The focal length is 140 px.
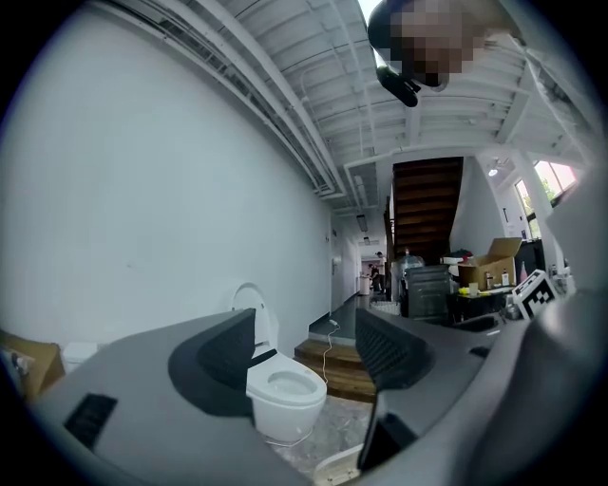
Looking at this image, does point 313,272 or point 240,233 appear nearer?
point 240,233

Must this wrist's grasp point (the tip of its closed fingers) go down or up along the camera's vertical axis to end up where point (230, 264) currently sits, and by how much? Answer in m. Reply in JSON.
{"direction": "down", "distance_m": 0.084}

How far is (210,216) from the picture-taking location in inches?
31.53

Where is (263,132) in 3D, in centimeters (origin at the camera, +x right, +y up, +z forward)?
(-46.2, 122.5, 129.6)

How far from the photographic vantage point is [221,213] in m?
0.88

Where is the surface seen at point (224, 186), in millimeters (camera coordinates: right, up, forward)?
(-579, 414, 902)

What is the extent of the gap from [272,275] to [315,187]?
5.818 feet

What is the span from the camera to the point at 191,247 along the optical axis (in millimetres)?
685

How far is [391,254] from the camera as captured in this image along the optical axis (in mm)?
3196

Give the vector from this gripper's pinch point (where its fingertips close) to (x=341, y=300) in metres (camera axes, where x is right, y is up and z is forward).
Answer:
(0.882, -1.356, 3.293)

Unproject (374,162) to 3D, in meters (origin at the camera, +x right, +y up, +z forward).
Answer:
(1.115, 1.328, 2.013)

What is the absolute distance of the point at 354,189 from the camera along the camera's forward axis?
2.40 m

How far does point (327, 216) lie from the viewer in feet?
9.56

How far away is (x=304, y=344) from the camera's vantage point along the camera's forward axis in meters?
1.60

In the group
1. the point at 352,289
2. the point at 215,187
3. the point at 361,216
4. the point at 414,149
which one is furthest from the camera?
the point at 352,289

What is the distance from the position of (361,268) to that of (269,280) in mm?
3684

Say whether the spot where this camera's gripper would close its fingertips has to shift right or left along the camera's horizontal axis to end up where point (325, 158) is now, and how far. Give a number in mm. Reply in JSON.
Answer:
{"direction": "right", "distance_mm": 239}

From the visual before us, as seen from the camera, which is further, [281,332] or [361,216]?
[361,216]

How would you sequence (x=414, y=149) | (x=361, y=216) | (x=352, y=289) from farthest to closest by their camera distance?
(x=352, y=289)
(x=361, y=216)
(x=414, y=149)

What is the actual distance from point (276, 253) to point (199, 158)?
3.337ft

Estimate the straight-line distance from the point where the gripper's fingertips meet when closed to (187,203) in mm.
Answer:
928

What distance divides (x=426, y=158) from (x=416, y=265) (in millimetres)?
1722

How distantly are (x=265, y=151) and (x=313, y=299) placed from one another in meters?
1.97

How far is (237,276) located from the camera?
0.95m

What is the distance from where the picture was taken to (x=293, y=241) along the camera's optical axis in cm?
166.7

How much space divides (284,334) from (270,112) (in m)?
2.29

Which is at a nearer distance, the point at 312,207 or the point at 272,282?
the point at 272,282
